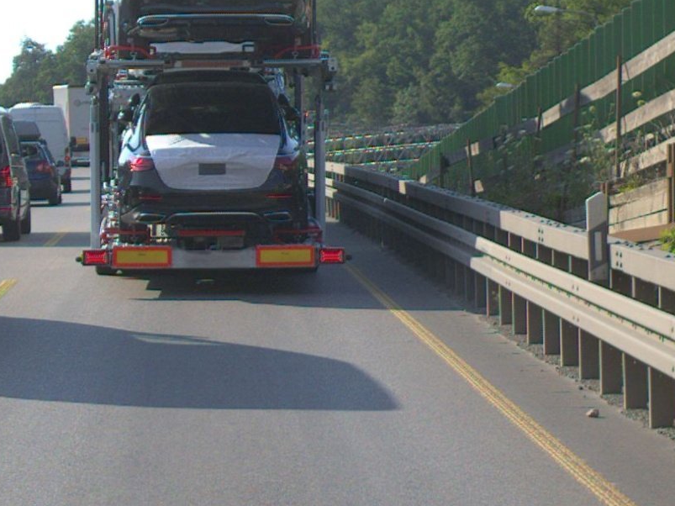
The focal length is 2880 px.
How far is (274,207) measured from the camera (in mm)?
27065

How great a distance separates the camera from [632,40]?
1091 inches

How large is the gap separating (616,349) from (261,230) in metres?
10.3

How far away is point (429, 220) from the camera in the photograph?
33513 millimetres

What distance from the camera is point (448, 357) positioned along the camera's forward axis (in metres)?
20.6

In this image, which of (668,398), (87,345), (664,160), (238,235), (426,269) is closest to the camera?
(668,398)

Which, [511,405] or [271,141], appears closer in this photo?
[511,405]

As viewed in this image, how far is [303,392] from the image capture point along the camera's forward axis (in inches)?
700

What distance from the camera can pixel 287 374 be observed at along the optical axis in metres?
19.2

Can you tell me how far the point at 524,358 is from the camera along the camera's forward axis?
2063cm

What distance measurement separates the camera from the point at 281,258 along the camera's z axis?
2723 centimetres

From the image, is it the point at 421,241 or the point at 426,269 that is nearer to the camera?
the point at 426,269

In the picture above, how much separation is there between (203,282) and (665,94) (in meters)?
7.37

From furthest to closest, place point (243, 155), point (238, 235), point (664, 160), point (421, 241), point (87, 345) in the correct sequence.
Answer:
point (421, 241) → point (238, 235) → point (243, 155) → point (664, 160) → point (87, 345)

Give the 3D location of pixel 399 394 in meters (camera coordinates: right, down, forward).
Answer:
(0.38, 0.86, 17.74)

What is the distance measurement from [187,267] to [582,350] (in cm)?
702

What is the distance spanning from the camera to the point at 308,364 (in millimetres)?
19994

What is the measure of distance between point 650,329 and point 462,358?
3.87 metres

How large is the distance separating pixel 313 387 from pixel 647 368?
2396 millimetres

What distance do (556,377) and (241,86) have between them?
10975mm

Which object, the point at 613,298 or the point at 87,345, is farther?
the point at 87,345

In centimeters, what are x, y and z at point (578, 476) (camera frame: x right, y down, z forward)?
(114, 105, 1369)

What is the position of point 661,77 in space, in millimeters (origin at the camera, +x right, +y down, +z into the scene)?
(2856, -1538, 25477)
